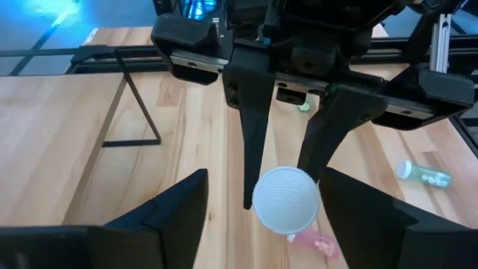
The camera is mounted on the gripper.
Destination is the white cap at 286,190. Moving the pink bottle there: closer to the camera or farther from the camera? closer
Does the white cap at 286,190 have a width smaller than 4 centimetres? yes
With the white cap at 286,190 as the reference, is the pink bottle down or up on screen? down
